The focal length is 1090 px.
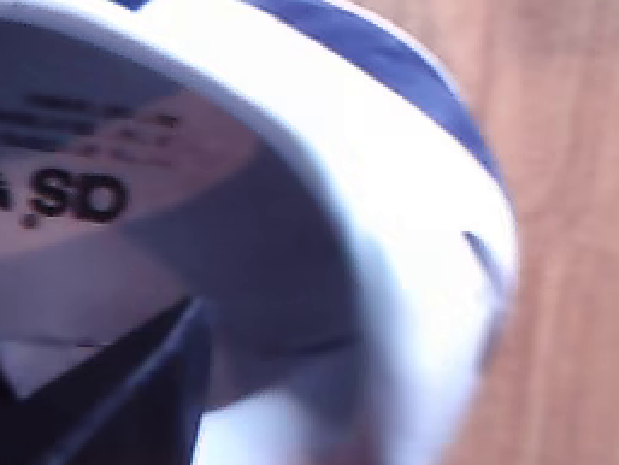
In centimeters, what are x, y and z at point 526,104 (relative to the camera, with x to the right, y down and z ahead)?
(4.4, -2.6, 22.1)

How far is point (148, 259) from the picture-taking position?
191mm

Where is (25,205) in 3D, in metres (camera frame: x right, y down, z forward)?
(-0.047, -0.005, 0.191)

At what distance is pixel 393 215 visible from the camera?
0.140 m

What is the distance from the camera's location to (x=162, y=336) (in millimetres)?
122

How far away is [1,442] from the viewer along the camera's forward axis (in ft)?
0.333

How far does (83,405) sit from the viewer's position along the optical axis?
0.108 metres

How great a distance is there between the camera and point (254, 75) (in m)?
0.142

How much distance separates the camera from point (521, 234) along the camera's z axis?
8.92 inches

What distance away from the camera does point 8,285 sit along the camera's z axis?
195 millimetres

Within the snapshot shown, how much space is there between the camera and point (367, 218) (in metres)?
0.138

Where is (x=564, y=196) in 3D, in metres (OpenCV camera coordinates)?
(0.053, -0.007, 0.225)
